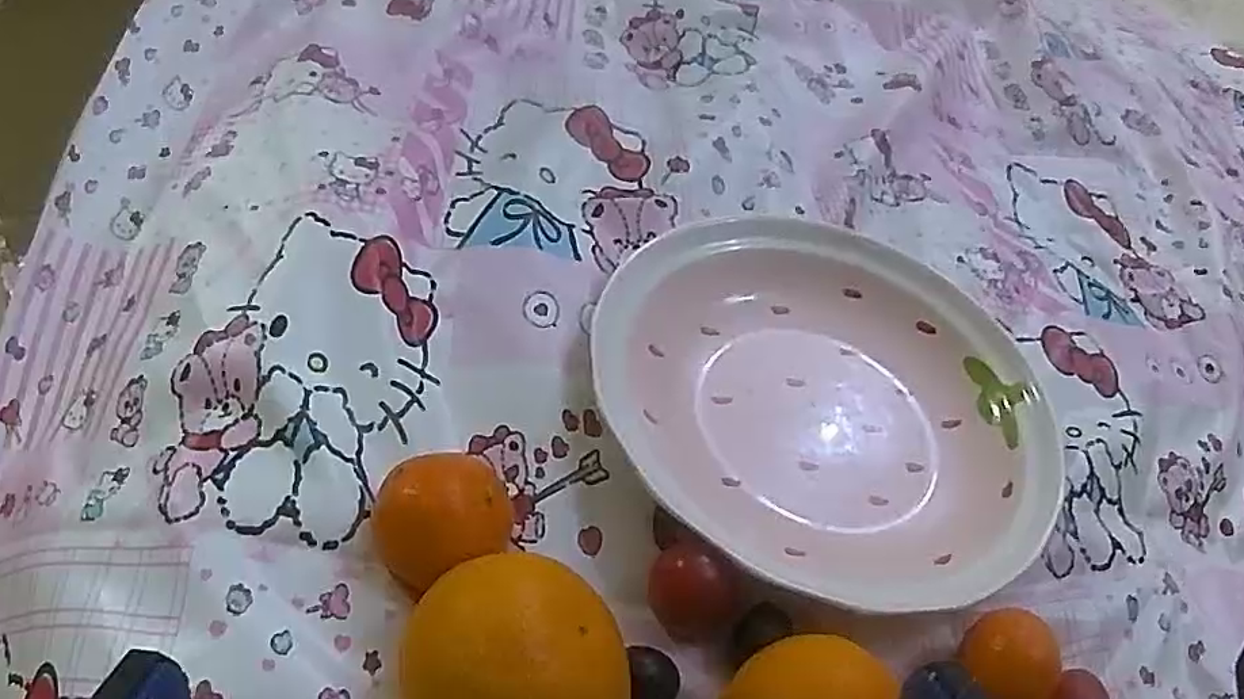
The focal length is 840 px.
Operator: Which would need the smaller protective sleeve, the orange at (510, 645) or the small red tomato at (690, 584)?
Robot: the small red tomato
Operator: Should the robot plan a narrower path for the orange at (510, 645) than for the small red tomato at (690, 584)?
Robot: no
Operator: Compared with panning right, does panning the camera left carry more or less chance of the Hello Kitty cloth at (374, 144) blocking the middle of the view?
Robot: more
